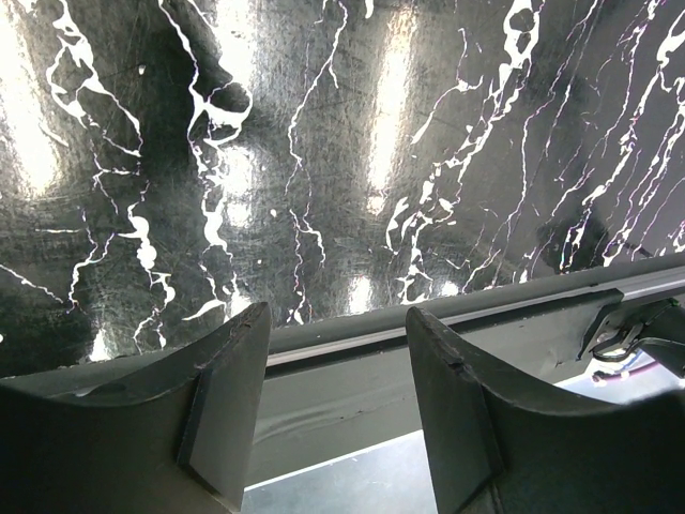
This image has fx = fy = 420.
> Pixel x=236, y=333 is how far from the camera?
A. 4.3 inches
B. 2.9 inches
A. 4.3 inches
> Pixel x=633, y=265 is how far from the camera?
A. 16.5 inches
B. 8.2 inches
A. 16.5 inches
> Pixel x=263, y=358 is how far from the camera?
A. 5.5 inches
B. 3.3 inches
A. 5.5 inches
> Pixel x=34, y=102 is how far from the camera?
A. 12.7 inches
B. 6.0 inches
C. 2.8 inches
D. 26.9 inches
B. 6.0 inches
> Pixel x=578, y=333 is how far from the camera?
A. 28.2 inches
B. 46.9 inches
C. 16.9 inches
C. 16.9 inches
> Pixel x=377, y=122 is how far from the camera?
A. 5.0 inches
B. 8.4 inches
B. 8.4 inches
